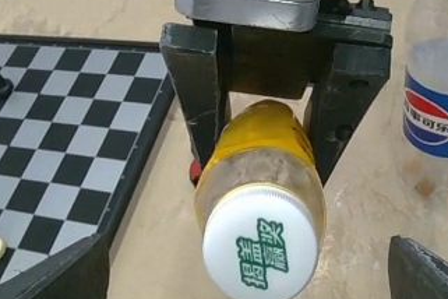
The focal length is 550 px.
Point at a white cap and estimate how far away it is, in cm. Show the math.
Position in the image: (260, 234)
Opposite edges: (203, 245), (318, 245)
Size in pixels = 318 - 203 = 115 px
Real size ≈ 2.9 cm
Distance from the camera = focal length * real size / size in pixels = 550 * 2.9 / 115 = 13.9 cm
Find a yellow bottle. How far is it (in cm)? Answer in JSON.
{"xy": [260, 193], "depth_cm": 13.9}
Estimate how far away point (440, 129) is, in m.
0.397
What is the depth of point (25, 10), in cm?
73.1
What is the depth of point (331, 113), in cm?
22.4
